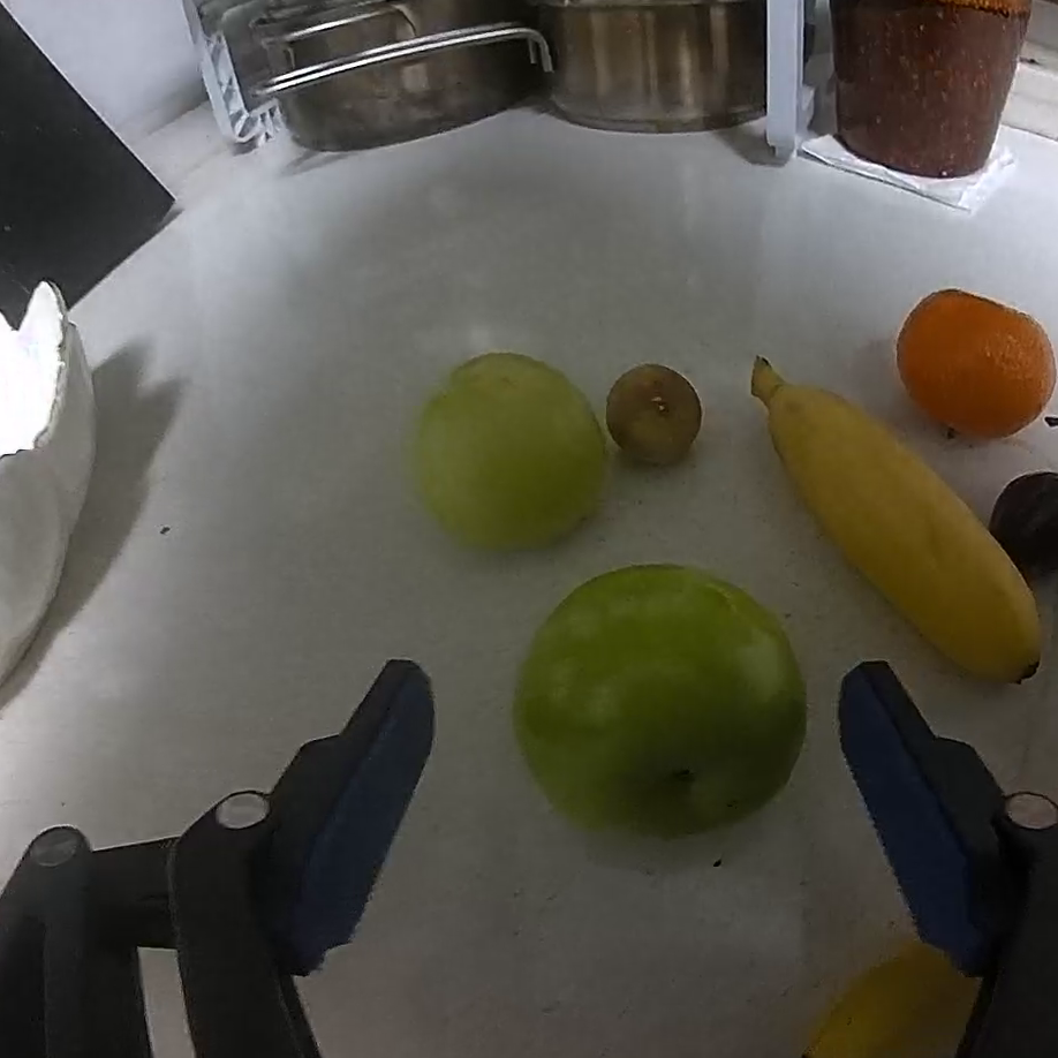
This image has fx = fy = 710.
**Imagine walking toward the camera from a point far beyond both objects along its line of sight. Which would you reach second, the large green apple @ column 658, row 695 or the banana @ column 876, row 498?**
The large green apple

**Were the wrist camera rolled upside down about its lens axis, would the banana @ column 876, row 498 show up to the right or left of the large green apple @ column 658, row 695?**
Left

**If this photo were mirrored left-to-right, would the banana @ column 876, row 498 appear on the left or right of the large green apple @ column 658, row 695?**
Left

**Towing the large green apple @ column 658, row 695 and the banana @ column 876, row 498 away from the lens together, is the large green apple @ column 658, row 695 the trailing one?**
Yes

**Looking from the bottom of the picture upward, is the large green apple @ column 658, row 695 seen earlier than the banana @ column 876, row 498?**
Yes

